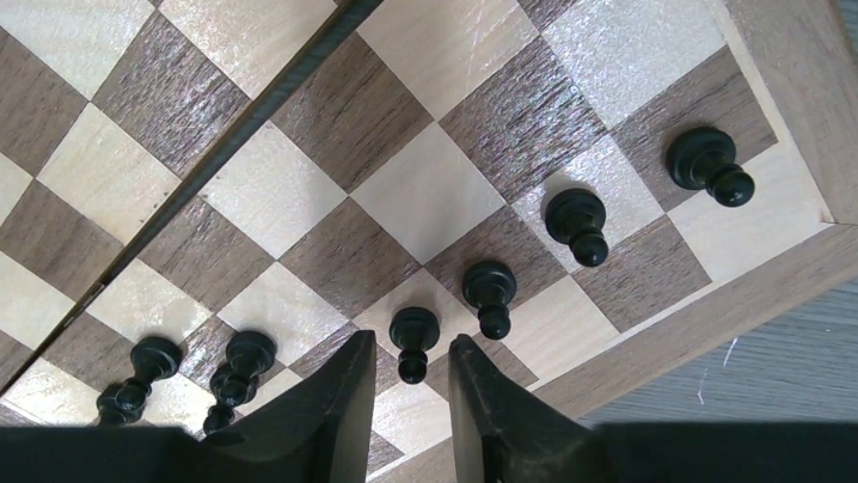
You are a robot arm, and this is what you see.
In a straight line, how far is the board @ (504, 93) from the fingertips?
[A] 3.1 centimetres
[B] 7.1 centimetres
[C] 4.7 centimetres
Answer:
[B] 7.1 centimetres
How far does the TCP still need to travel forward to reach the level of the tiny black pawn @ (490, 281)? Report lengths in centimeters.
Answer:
1.1 centimetres
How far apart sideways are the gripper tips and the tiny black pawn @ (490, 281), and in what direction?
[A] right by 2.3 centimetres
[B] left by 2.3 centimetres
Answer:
[A] right by 2.3 centimetres
